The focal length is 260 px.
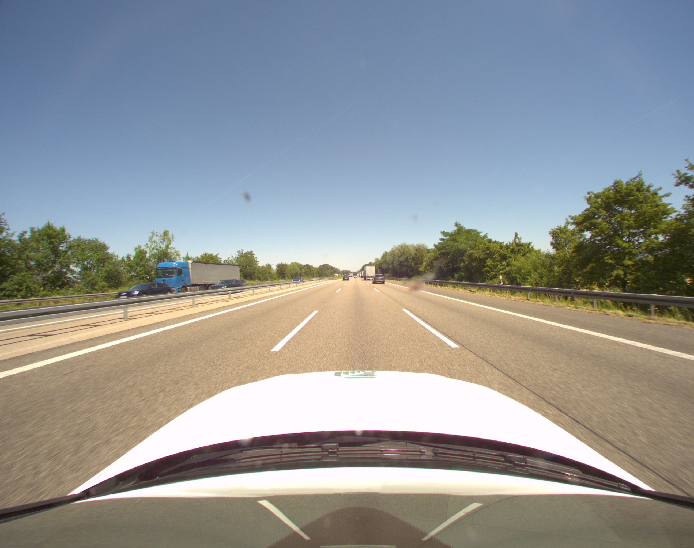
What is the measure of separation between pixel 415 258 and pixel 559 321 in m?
49.6

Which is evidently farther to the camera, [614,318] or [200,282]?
[200,282]

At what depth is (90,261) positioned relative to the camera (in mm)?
30449

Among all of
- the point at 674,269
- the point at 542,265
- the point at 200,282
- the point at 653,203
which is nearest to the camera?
the point at 674,269

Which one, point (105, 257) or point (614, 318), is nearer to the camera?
point (614, 318)

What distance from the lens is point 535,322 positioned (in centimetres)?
783

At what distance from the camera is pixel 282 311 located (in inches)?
433

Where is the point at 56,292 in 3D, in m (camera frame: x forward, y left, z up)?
(27.78, 31.58, -2.14)

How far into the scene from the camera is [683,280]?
11.6m

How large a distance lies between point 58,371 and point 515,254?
96.7ft

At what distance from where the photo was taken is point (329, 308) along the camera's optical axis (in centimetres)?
1213

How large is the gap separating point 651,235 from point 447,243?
22617 millimetres

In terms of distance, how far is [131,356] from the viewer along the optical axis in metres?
4.96

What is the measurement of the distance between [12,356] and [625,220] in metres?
22.4

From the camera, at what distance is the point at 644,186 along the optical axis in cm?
1332

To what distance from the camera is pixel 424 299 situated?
50.9 feet

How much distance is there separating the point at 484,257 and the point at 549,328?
21.7 m

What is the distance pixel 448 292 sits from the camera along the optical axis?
2171 cm

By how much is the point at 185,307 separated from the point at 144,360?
31.5ft

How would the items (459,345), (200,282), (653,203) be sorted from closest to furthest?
(459,345), (653,203), (200,282)

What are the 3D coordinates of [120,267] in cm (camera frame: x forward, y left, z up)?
(3525, 3139, 66)

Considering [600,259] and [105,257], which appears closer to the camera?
[600,259]

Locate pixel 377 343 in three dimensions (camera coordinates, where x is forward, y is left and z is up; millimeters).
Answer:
(5701, -561, -1534)
